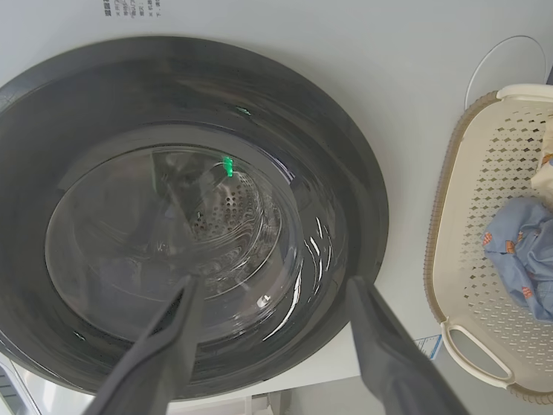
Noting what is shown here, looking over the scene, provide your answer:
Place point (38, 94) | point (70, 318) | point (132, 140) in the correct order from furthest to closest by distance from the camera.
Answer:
point (70, 318) → point (132, 140) → point (38, 94)

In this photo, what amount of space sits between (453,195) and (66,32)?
0.45 meters

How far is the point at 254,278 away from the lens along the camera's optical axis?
51.1 cm

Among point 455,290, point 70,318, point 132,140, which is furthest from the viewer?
point 455,290

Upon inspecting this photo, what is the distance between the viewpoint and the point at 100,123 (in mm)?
316

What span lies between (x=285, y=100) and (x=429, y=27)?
17.7 cm

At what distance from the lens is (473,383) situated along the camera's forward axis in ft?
1.96

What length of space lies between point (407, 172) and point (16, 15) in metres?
0.41

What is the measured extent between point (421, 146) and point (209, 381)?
16.73 inches

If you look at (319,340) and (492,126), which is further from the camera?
(319,340)

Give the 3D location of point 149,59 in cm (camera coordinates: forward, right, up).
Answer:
(29.0, -9.7, 11.1)

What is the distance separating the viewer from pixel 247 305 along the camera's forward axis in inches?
20.35

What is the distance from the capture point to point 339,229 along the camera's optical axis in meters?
0.42

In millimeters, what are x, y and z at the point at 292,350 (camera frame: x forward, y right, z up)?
(511, 23, -209)

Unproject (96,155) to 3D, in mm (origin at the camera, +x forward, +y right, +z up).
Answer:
(337, -166, 47)

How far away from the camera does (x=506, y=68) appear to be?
428 millimetres

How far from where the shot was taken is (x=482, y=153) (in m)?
0.45

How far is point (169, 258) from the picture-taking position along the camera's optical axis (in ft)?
1.53

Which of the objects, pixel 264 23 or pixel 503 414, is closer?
pixel 264 23

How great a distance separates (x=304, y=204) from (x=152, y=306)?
0.820 feet

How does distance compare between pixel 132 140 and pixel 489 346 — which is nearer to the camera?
pixel 132 140

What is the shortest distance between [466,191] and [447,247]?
77mm

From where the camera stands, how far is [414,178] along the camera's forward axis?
1.513ft
